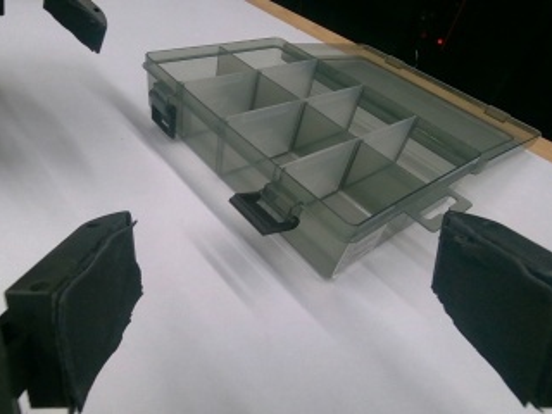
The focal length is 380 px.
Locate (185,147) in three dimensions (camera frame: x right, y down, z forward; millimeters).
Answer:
(-63, -41, 258)

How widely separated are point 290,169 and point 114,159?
11.7cm

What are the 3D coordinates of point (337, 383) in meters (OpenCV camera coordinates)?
(0.025, 0.074, 0.158)

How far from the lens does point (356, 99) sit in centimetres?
28.8

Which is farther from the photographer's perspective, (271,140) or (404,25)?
(404,25)

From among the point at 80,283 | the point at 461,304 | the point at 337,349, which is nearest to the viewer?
the point at 80,283

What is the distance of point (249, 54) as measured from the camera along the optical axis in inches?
12.43

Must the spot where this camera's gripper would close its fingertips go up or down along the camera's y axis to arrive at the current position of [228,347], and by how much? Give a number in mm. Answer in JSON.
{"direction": "down", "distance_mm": 54}

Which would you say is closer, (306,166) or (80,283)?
(80,283)

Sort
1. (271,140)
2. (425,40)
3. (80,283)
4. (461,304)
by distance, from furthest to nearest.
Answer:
(425,40), (271,140), (461,304), (80,283)

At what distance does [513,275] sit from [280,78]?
250 millimetres

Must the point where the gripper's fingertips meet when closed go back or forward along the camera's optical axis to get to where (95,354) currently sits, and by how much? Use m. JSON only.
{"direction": "back", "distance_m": 0.043}

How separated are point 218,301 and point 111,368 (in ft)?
0.17

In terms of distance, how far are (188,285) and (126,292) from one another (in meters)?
0.10

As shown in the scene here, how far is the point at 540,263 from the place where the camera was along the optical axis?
0.07 metres

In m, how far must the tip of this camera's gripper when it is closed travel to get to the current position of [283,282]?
0.08

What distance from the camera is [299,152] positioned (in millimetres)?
270

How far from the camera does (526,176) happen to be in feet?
1.04

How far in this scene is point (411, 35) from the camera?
1669 mm

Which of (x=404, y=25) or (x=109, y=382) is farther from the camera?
(x=404, y=25)

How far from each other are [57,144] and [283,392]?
0.20 meters

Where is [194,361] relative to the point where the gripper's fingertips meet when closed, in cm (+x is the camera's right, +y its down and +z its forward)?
(-3.5, 5.7, 3.9)

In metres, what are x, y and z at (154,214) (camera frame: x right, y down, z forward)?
(-0.068, 0.004, 0.206)

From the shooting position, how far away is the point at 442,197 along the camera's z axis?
0.678ft

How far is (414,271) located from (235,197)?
0.11m

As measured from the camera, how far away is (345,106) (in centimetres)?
28.6

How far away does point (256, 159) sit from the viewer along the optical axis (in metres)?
0.20
